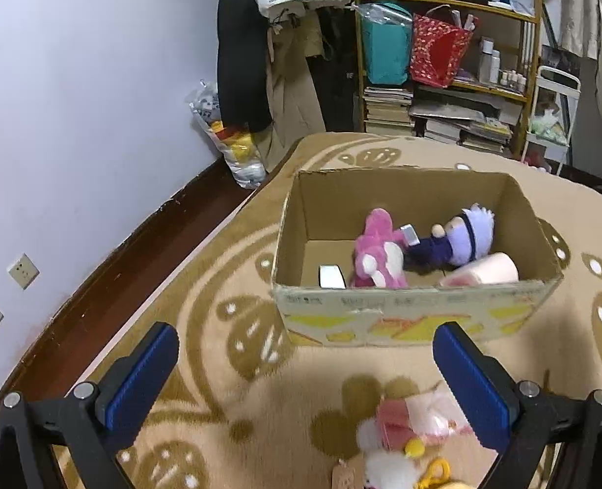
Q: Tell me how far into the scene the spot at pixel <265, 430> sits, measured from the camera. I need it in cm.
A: Around 23.0 cm.
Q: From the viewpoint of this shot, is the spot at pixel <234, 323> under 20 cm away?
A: nope
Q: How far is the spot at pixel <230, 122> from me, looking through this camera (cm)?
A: Maybe 104.1 cm.
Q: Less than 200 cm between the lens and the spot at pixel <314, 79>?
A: yep
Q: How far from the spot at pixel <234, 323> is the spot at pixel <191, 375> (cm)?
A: Approximately 7.7 cm.
